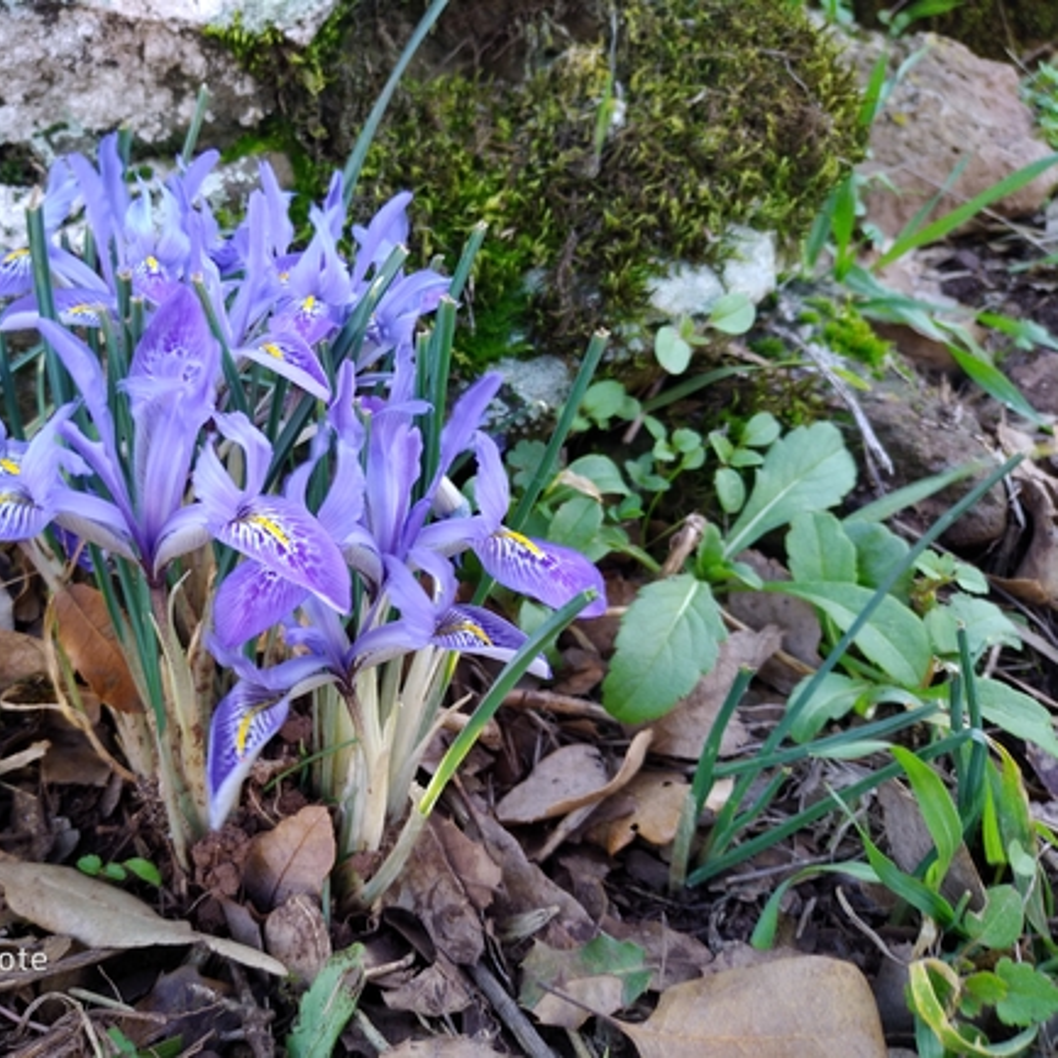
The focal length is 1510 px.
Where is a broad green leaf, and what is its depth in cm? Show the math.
Pixel: (878, 634)
Endpoints: (770, 582), (929, 665)
Apparent size = √((929 - 770)² + (665 - 582)²) = 179 px
Real size ≈ 5.8 cm
Distance from the camera = focal length × real size / apparent size = 1510 × 5.8 / 179 = 48.9 cm
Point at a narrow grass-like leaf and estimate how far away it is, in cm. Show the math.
Pixel: (499, 697)
Endpoints: (419, 812), (590, 590)
Apparent size = √((590 - 419)² + (812 - 590)²) = 280 px
Real size ≈ 6.8 cm
Distance from the camera = focal length × real size / apparent size = 1510 × 6.8 / 280 = 36.7 cm
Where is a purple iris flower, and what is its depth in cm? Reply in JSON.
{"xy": [3, 507], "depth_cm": 34.6}
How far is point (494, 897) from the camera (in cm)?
45.3
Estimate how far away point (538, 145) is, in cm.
57.6
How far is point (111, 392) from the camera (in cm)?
37.0
